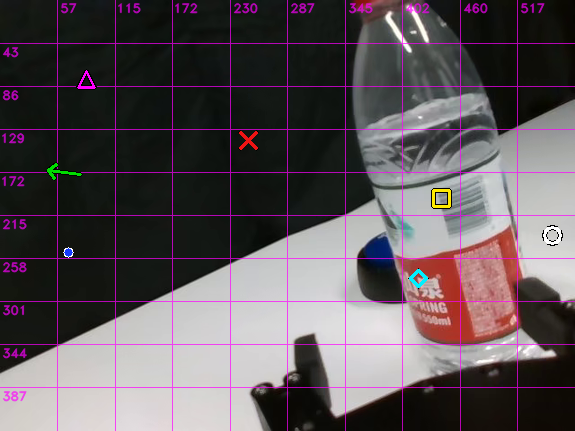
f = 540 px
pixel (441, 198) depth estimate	25.1 cm.
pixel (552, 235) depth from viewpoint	43.5 cm.
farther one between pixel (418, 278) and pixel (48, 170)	Pixel (48, 170).
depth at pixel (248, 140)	61.5 cm.
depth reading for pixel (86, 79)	51.0 cm.
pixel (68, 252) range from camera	54.1 cm.
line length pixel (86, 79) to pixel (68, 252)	16.8 cm.
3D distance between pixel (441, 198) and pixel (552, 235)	23.1 cm.
